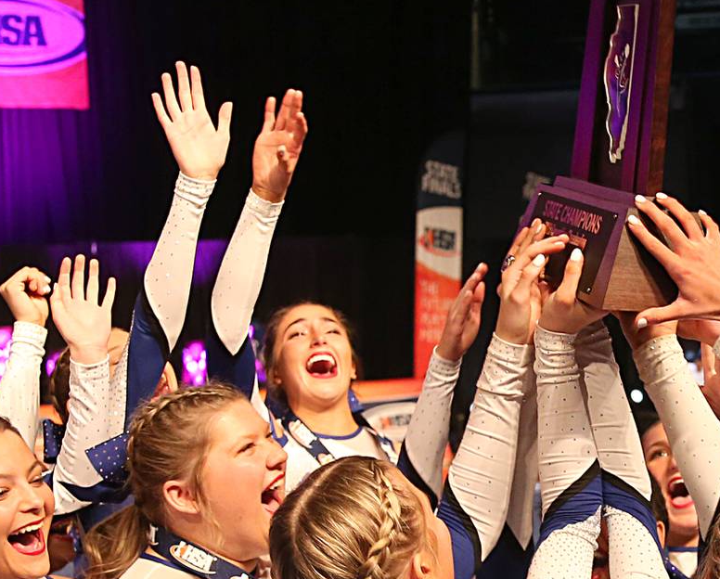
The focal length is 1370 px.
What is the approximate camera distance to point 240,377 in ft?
8.85

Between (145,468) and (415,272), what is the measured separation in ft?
31.6

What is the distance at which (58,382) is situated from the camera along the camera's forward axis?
10.4 feet

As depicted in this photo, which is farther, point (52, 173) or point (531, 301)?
point (52, 173)

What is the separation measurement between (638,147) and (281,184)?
80cm

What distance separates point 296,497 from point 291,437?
1313 millimetres

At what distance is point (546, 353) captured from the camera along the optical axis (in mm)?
1977

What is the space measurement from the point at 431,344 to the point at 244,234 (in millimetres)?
8445

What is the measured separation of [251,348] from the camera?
274 centimetres

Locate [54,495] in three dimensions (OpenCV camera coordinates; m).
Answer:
(-0.56, 0.38, 2.47)

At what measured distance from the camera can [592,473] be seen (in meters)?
1.94

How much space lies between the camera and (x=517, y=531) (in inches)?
83.0

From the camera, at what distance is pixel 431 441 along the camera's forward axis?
95.0 inches

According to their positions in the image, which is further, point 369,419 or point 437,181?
point 437,181

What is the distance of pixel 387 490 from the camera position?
1.67 meters

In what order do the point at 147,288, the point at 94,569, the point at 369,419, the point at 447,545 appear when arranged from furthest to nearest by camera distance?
the point at 369,419
the point at 147,288
the point at 94,569
the point at 447,545

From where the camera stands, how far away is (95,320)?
266cm

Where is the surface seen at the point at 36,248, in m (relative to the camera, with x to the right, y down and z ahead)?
(-2.50, -0.32, 10.48)

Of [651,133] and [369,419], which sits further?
[369,419]

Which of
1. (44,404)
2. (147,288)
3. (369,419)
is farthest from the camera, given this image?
(44,404)

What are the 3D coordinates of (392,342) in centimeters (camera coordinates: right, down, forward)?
(28, 47, 1193)

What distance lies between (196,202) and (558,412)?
3.03 feet

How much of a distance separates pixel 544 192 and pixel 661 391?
381 millimetres
